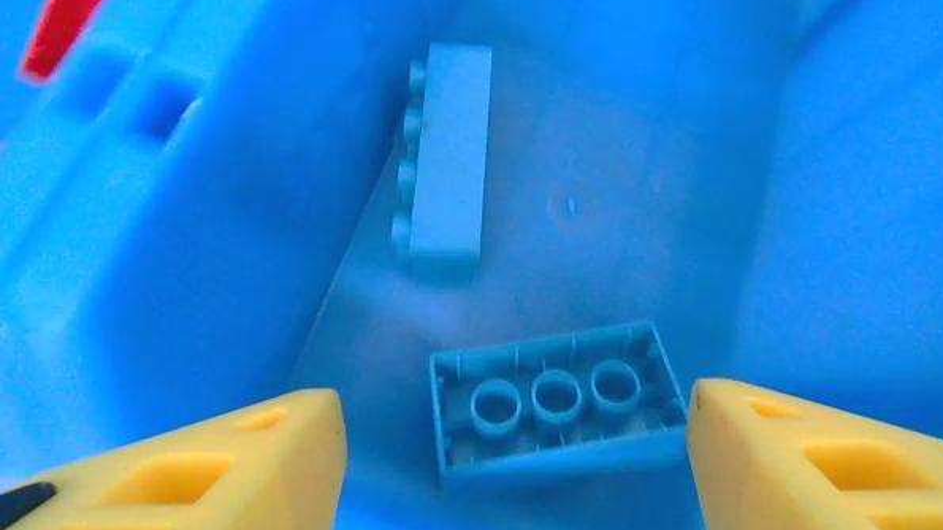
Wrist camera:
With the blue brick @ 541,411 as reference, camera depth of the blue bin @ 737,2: farther.
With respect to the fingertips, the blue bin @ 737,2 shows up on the right side of the frame.
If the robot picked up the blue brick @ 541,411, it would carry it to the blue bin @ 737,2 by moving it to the right in the frame.
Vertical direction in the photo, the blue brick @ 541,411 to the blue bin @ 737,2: up.
